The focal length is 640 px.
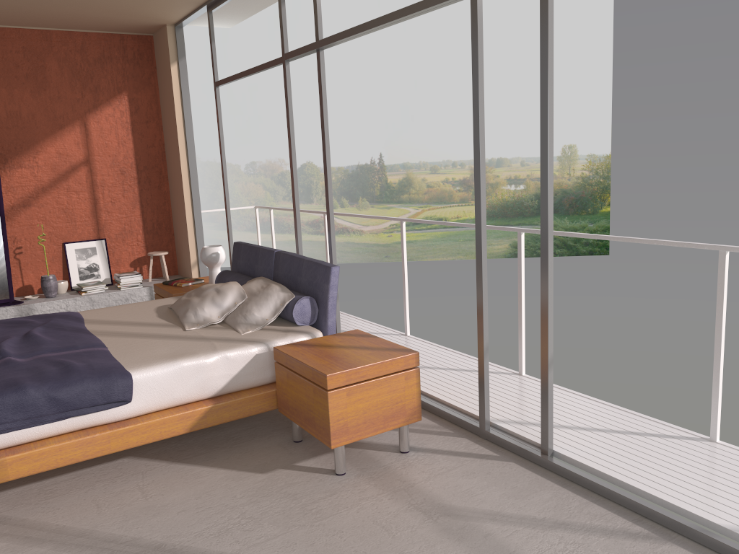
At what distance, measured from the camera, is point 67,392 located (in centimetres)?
312

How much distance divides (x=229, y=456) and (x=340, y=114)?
69.9 ft

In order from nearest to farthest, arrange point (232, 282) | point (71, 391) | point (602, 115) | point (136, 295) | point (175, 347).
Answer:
point (71, 391), point (175, 347), point (232, 282), point (136, 295), point (602, 115)

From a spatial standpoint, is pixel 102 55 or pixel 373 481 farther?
pixel 102 55

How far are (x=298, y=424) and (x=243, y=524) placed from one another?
2.28 feet

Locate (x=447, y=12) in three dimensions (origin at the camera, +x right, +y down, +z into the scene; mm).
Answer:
(2736, -9329, 22573)

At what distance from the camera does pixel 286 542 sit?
8.91 feet

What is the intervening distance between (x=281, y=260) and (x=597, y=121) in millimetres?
20770

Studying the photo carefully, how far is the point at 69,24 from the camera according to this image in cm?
686

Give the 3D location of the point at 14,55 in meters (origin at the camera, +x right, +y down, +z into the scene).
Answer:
(-3.78, -2.36, 6.83)

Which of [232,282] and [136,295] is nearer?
[232,282]

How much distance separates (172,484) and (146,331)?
3.85ft

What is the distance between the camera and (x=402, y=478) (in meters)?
3.21

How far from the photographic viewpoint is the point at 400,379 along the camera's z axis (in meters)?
3.35

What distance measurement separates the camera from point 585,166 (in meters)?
23.0

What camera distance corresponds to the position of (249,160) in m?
24.4

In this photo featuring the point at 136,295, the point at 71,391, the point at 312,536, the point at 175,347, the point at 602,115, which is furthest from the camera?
the point at 602,115

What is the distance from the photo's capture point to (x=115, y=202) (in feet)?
24.8

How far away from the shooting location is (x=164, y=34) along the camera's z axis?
7181 mm

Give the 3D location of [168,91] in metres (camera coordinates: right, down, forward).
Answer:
(-2.31, -2.13, 7.34)

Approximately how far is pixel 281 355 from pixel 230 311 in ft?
2.62

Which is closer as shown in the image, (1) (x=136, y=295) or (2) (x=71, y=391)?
(2) (x=71, y=391)

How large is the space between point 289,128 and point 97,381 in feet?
8.71
